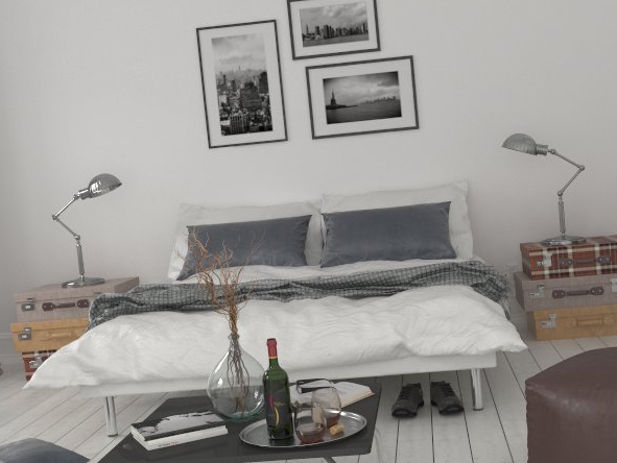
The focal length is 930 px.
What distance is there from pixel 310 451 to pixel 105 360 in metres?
1.71

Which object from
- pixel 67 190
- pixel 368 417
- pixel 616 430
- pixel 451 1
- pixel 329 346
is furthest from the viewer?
pixel 67 190

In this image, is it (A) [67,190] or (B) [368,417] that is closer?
(B) [368,417]

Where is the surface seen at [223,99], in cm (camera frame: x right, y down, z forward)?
(-57, -89, 632)

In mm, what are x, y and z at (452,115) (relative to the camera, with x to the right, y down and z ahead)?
(960, -774, 6151)

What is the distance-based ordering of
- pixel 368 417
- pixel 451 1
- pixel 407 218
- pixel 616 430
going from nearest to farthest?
1. pixel 616 430
2. pixel 368 417
3. pixel 407 218
4. pixel 451 1

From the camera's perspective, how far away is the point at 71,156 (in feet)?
21.3

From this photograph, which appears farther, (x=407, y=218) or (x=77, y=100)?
(x=77, y=100)

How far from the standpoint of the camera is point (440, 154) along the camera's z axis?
243 inches

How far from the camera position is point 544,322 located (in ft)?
17.9

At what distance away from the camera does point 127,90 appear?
21.0ft

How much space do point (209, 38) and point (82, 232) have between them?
1.60m

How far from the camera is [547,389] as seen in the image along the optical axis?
2941 mm

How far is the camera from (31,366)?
5.86 meters

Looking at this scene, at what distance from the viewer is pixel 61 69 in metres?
6.45

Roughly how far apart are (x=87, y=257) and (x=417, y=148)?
7.89 ft

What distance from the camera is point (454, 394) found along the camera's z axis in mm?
4065

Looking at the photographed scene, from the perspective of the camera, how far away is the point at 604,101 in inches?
237

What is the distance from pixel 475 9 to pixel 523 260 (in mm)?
1680

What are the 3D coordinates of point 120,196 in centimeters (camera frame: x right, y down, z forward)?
(-129, -24, 646)

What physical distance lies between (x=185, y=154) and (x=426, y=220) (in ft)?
5.87

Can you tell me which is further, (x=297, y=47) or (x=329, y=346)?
(x=297, y=47)

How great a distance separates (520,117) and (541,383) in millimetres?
3430
